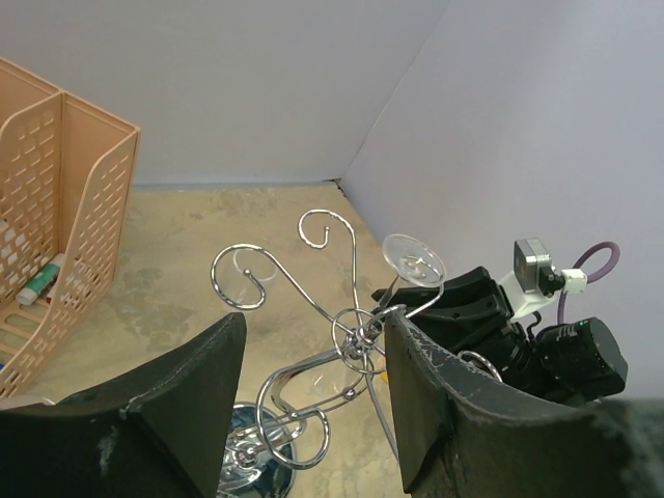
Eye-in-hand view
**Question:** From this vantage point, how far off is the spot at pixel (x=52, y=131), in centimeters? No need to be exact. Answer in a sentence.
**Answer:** From the lens, the spot at pixel (x=52, y=131) is about 42 centimeters away.

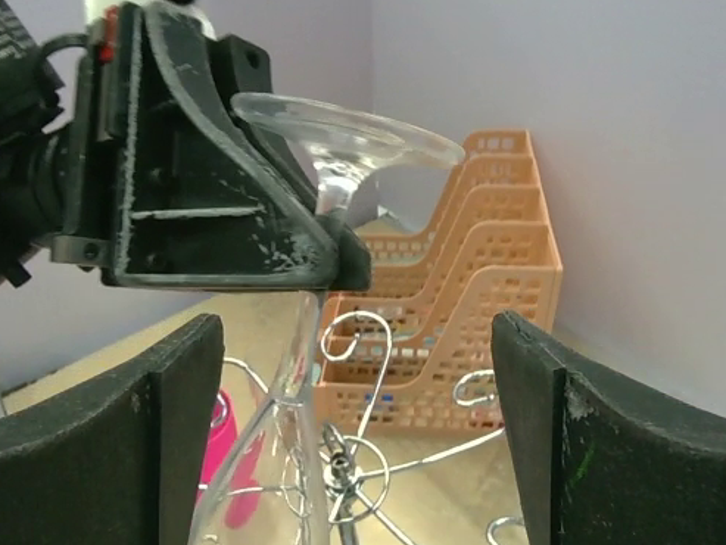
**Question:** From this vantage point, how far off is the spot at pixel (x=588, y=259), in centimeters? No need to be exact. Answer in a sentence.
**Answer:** From the lens, the spot at pixel (x=588, y=259) is about 82 centimeters away.

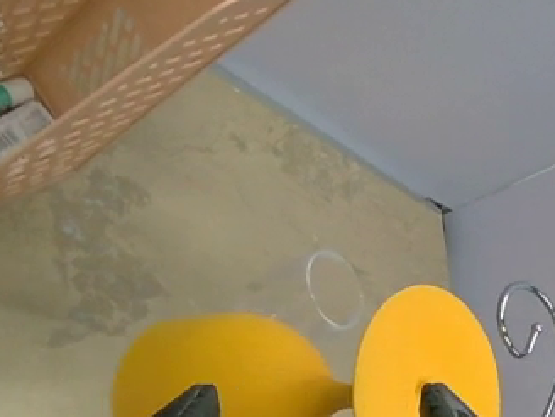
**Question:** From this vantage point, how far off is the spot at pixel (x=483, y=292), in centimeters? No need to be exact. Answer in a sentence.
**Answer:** From the lens, the spot at pixel (x=483, y=292) is about 95 centimeters away.

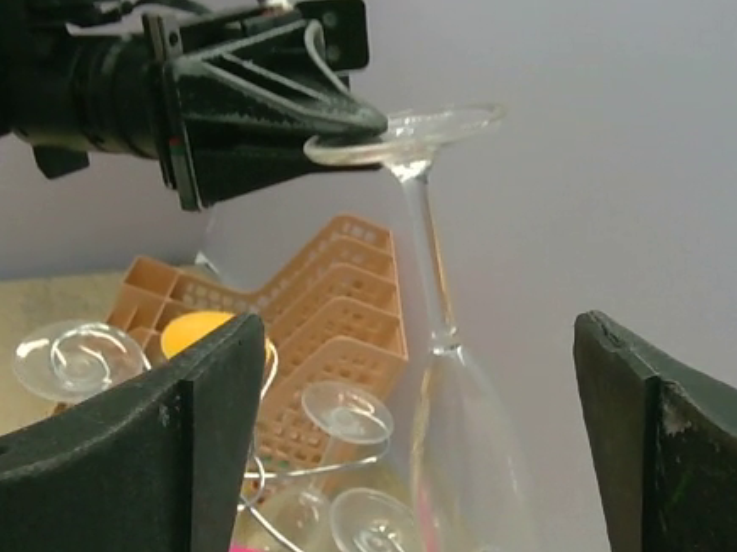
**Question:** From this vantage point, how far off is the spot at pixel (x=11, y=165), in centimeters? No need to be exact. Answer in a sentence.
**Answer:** From the lens, the spot at pixel (x=11, y=165) is about 91 centimeters away.

